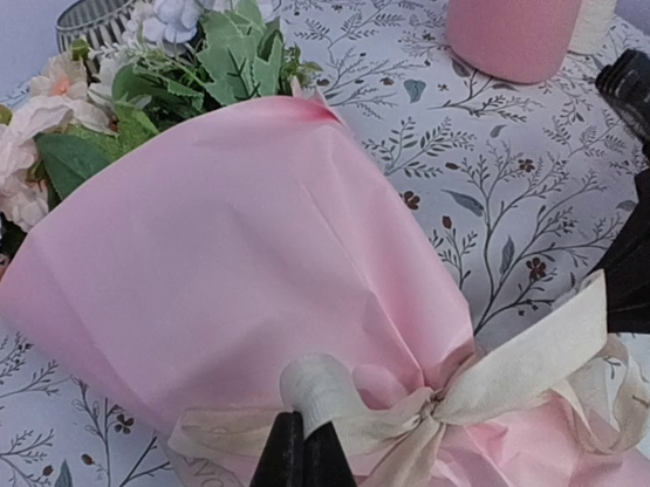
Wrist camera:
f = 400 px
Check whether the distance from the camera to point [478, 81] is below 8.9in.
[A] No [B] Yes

A

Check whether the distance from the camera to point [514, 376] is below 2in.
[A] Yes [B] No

B

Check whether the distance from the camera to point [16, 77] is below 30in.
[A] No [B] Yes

B

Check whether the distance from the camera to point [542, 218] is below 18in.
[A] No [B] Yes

B

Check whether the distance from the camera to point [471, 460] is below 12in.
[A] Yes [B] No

A

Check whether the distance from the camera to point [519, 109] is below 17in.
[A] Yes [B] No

A

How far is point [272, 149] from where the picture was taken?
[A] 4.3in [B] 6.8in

B

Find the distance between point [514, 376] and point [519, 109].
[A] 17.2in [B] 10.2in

B

